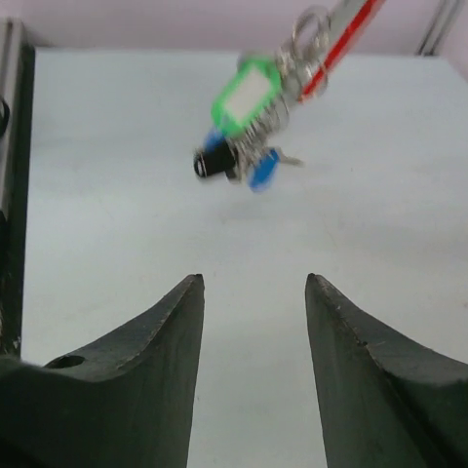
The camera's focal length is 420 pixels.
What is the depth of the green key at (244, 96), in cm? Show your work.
True span ~ 4.6 cm
Opposite edges: (216, 128), (274, 64)
Span in the image = sqrt((274 - 216)**2 + (128 - 64)**2) = 86 px
Depth = focal length * true span / span in the image = 420 * 4.6 / 86 = 22.5 cm
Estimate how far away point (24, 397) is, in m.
0.041
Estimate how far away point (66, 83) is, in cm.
55.2
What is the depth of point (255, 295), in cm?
40.6
